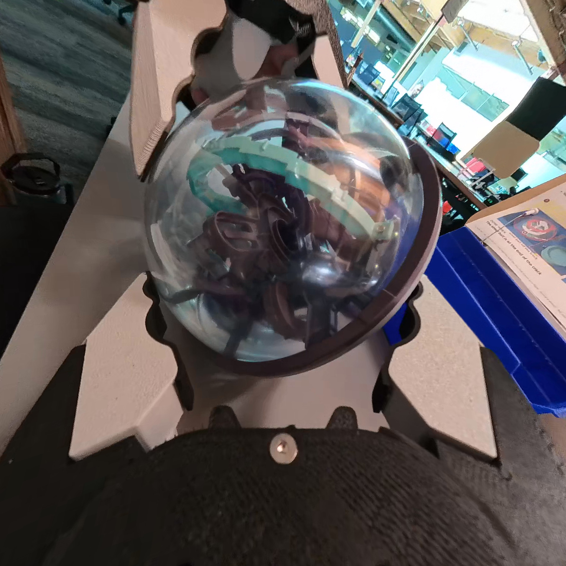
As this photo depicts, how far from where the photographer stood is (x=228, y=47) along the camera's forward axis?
0.462 ft

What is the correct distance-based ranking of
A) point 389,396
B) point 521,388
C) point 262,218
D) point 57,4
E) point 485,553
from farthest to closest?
point 57,4, point 521,388, point 262,218, point 389,396, point 485,553

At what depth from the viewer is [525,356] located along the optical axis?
31.6cm

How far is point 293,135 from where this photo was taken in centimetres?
9.3

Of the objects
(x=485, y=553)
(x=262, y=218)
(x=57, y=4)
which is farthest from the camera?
(x=57, y=4)

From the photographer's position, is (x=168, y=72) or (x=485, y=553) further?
(x=168, y=72)

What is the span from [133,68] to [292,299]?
0.114 meters

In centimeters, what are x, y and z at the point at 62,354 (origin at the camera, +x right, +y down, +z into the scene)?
(-11.9, 3.9, 12.7)

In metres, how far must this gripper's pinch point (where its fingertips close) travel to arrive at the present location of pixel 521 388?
0.380

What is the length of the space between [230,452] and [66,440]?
0.039 metres

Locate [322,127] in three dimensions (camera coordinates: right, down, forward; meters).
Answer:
(0.016, -0.062, 0.095)

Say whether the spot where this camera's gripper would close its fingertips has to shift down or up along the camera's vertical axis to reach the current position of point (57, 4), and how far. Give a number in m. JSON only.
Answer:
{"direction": "up", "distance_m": 2.155}

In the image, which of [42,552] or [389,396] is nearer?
[42,552]

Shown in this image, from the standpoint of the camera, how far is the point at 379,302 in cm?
8.9

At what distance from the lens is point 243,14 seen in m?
0.132

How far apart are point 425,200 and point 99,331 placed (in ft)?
0.434

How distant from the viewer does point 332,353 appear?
91 millimetres

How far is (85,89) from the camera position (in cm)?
143.4

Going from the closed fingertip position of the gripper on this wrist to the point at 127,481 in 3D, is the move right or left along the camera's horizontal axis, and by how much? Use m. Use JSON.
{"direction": "left", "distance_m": 0.029}

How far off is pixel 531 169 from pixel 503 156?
4.863 metres

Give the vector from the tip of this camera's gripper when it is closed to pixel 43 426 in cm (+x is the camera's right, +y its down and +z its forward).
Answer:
(-5.7, 4.9, -9.6)

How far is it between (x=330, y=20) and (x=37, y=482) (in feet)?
0.831

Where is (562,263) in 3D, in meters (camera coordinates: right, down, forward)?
(0.398, -0.028, 0.339)

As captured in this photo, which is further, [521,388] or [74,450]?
[521,388]

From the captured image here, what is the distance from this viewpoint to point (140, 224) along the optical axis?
19.9cm

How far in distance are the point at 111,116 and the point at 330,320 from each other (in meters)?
1.959

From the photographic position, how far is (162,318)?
4.02 inches
